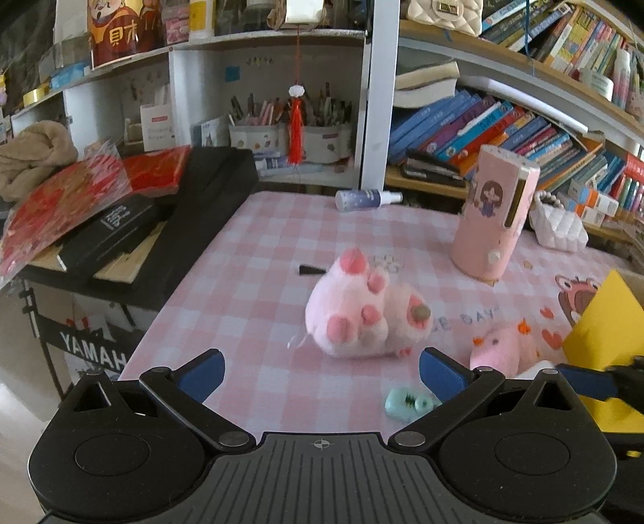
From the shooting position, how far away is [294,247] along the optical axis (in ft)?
1.32

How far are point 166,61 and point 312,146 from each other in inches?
21.70

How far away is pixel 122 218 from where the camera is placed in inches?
13.37

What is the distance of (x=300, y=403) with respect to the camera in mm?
229

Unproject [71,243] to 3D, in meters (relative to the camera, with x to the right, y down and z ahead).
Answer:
(-0.349, -0.048, 0.306)

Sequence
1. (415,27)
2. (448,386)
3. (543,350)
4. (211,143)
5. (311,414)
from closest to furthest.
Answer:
(448,386) < (311,414) < (543,350) < (415,27) < (211,143)

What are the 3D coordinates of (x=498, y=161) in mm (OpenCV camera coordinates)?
(199, -132, 280)

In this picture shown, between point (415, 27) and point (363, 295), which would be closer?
point (363, 295)

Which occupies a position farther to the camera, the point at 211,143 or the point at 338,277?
the point at 211,143

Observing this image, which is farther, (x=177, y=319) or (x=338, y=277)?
(x=177, y=319)

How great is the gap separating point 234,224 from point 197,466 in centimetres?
42.7

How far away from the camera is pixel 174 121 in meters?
0.53

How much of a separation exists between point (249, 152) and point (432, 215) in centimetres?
35.9

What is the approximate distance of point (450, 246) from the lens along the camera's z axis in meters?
0.42

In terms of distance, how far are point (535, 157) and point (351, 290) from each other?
1.854ft

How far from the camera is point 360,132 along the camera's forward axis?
49.5 cm

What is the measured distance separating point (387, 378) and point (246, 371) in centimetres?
12.4

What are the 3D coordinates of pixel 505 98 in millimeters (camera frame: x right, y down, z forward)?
(353, -347, 427)

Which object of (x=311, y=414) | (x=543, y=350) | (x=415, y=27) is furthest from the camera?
(x=415, y=27)

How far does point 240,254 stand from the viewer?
0.38m

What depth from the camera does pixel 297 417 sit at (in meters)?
0.22

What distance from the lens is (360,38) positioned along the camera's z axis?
15.79 inches

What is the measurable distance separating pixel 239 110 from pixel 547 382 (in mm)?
768
